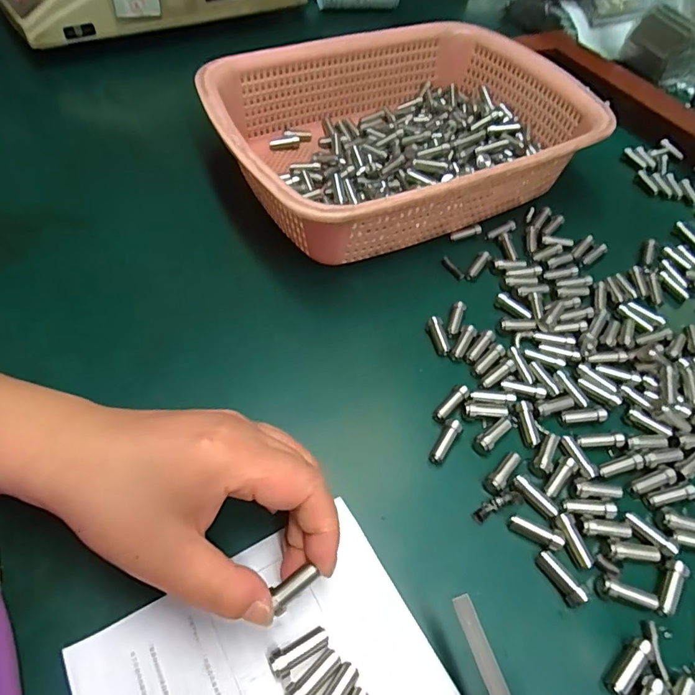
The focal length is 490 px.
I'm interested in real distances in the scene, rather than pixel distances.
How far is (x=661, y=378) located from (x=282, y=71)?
0.379 m

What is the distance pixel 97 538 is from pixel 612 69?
0.761m

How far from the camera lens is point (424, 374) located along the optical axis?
31.5 cm

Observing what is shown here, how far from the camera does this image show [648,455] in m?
0.282

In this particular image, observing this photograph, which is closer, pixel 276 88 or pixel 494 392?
pixel 494 392

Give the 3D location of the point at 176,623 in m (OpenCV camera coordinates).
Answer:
(-0.077, 0.125, 0.220)

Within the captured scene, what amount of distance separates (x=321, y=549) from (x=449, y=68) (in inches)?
18.87

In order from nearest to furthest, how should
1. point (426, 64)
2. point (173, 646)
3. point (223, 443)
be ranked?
point (223, 443) < point (173, 646) < point (426, 64)

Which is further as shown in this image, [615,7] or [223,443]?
[615,7]

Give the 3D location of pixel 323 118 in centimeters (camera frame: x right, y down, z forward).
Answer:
(-2.3, -22.1, 46.8)

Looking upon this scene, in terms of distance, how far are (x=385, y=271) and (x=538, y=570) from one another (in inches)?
8.59

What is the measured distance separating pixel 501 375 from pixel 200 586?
8.33 inches

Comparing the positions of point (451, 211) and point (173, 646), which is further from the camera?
point (451, 211)

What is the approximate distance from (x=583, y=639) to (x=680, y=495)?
0.326ft

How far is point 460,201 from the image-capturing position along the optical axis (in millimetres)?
356

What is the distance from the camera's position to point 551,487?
0.267 m

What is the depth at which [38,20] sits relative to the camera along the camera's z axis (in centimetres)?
49.3

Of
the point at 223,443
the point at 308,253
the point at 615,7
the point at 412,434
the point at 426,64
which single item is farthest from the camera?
the point at 615,7

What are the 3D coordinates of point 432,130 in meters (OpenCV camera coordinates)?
(0.075, -0.192, 0.429)

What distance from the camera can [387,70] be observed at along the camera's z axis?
0.469 m

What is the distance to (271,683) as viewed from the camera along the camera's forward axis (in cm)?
21.1

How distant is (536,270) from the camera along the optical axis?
1.217 ft

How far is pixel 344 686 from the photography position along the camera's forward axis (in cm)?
20.7
